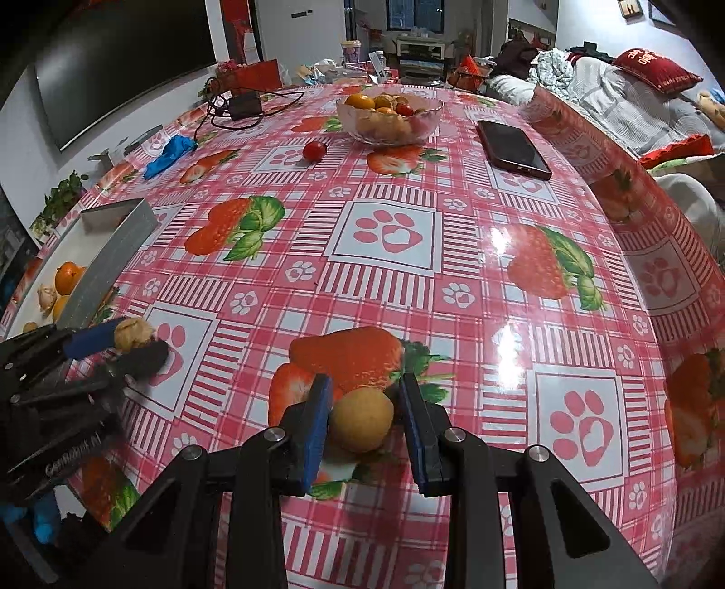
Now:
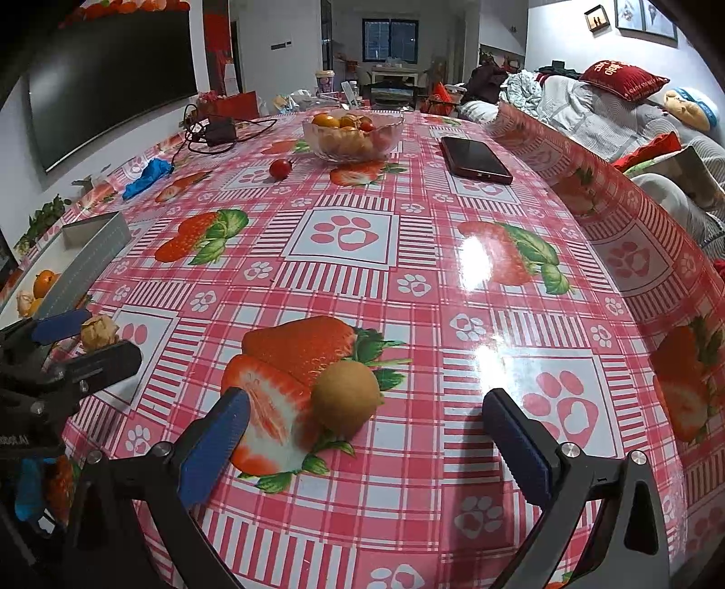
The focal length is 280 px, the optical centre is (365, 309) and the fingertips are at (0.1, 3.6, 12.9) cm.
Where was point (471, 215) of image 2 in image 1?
[512, 216]
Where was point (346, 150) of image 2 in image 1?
[384, 134]
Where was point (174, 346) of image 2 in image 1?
[216, 351]
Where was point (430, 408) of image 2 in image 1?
[470, 423]
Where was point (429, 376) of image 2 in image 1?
[471, 392]
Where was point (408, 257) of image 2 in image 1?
[452, 262]
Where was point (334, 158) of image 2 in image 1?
[370, 141]
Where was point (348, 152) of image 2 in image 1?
[386, 136]
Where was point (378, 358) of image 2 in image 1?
[424, 373]
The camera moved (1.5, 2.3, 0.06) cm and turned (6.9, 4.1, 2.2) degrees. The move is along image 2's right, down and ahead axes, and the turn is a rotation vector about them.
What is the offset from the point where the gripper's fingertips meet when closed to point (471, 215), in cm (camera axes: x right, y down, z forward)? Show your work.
Same point in image 1: (512, 216)
Lens distortion: too large to triangulate
Estimated depth ≈ 21.7 cm
Right of the camera ≈ 9.1 cm
Down from the camera ≈ -8.0 cm
From the fingertips = (right, down, depth) − fingertips = (9.1, -8.0, 21.7) − (0.1, 3.6, 12.9) = (9.0, -11.6, 8.8) cm
Between the fingers? no
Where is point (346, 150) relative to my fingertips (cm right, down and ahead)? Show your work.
Same point in image 1: (384, 134)
Lens distortion: too large to triangulate
Estimated depth ≈ 27.7 cm
Right of the camera ≈ -2.1 cm
Down from the camera ≈ -17.9 cm
From the fingertips = (right, down, depth) − fingertips = (-2.1, -17.9, 27.7) − (0.1, 3.6, 12.9) = (-2.2, -21.5, 14.8) cm
Between the fingers? no
